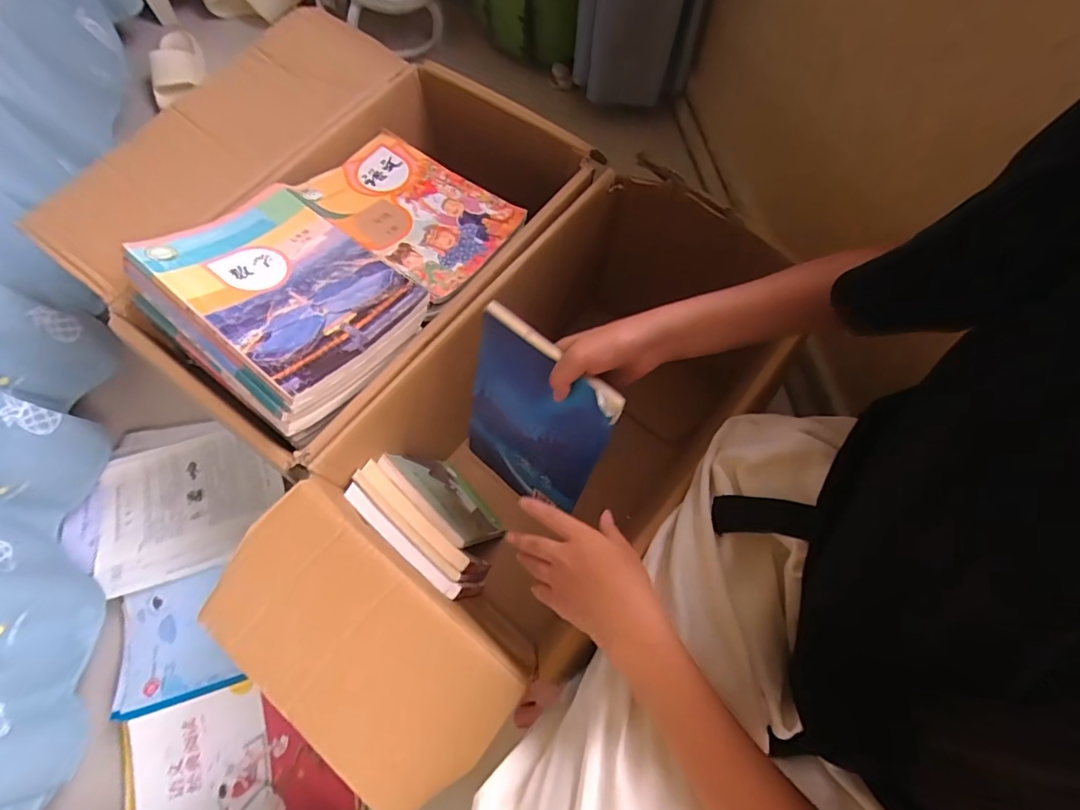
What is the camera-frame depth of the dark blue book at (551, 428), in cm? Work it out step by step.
Edges: (482, 316), (618, 419)
Real size parallel to the image plane ≈ 17.3 cm
Size in the image = √((618 - 482)² + (419 - 316)²) = 171 px
Focal length ≈ 500 px
Depth = focal length · real size / size in the image = 500 · 17.3 / 171 = 50.6 cm
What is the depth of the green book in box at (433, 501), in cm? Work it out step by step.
Edges: (390, 453), (477, 544)
Real size parallel to the image plane ≈ 16.7 cm
Size in the image = √((477 - 390)² + (544 - 453)²) = 126 px
Depth = focal length · real size / size in the image = 500 · 16.7 / 126 = 66.3 cm
